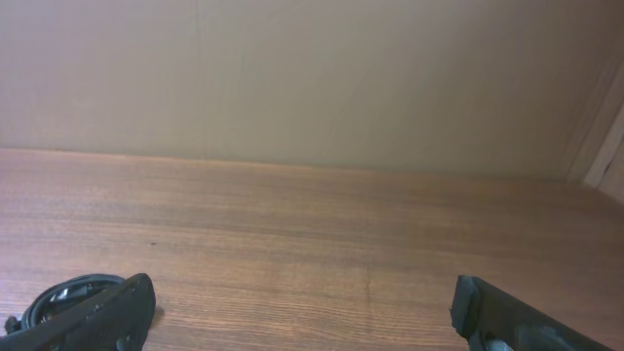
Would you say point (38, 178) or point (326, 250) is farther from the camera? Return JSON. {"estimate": "point (38, 178)"}
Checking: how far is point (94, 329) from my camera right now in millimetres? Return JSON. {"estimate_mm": 69}
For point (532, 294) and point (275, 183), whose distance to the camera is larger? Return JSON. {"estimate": "point (275, 183)"}
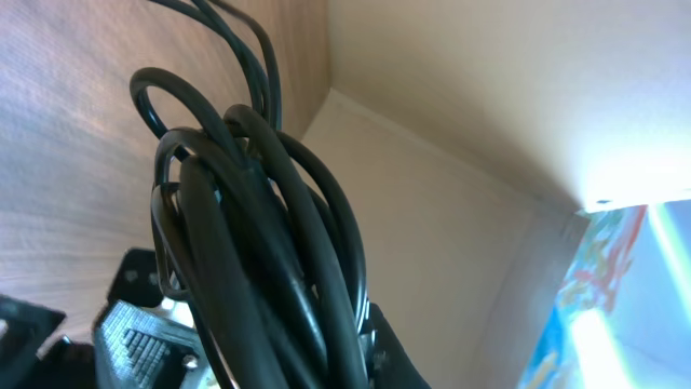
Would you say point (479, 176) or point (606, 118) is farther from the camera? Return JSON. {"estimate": "point (479, 176)"}
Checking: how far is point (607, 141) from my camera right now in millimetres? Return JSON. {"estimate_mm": 600}
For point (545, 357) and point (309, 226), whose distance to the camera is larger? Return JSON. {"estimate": "point (545, 357)"}
